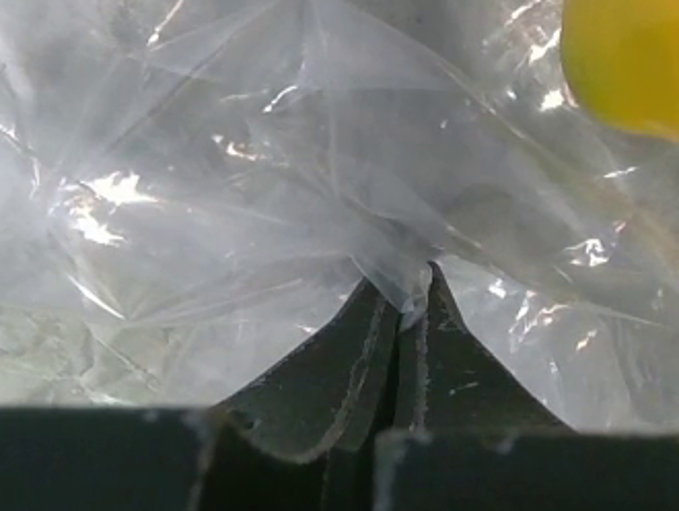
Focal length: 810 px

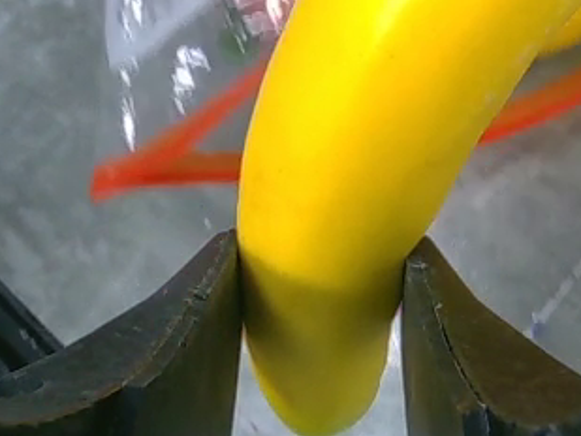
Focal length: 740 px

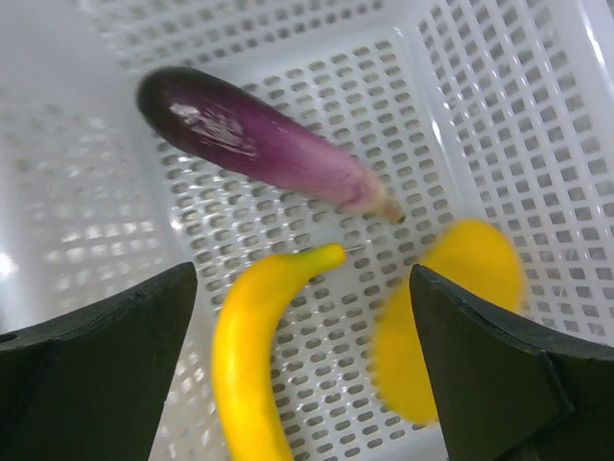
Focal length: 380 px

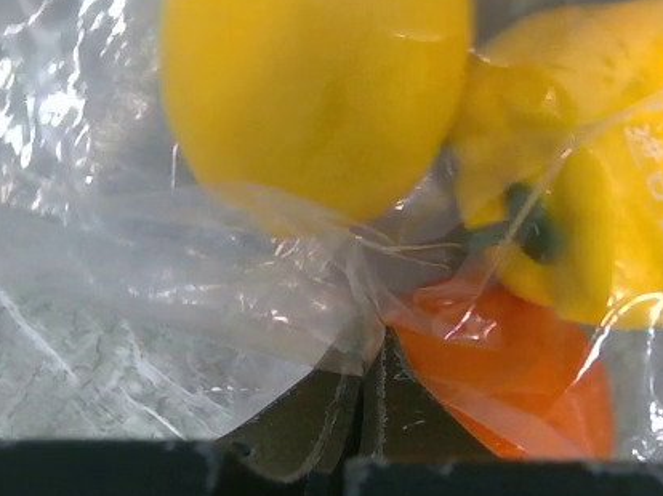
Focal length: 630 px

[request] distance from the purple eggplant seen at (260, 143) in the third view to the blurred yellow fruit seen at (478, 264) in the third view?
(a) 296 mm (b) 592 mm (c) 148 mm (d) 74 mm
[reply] c
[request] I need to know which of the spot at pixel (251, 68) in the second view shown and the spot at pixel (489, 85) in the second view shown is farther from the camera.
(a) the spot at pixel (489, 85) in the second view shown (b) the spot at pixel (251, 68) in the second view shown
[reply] b
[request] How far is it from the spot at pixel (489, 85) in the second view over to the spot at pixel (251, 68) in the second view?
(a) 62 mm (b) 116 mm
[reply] b
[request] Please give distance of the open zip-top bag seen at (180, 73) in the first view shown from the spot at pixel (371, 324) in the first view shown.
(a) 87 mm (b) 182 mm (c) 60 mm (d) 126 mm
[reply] c
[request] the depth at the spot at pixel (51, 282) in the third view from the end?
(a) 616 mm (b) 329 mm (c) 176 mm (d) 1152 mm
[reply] b
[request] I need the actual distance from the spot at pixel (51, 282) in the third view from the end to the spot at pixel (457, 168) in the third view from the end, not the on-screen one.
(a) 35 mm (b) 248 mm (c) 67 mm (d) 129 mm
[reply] b
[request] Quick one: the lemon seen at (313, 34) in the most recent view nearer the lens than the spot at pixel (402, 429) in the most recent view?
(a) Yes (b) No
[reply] b
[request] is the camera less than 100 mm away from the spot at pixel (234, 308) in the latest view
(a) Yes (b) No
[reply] b
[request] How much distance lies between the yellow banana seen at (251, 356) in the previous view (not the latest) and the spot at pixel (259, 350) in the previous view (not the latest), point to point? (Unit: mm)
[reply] 6 mm.
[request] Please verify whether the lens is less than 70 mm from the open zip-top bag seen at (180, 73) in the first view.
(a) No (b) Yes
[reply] a
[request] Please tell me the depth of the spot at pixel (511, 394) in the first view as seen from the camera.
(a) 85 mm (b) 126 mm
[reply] a
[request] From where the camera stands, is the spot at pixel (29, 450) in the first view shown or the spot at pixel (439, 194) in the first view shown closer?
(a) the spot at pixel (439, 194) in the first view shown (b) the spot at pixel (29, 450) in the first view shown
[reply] b
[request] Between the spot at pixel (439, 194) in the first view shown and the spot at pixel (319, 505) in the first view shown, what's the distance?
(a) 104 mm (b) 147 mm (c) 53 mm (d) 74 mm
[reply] a
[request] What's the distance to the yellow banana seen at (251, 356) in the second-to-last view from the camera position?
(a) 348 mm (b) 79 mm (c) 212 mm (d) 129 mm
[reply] c
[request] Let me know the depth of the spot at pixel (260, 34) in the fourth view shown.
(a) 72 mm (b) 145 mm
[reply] b
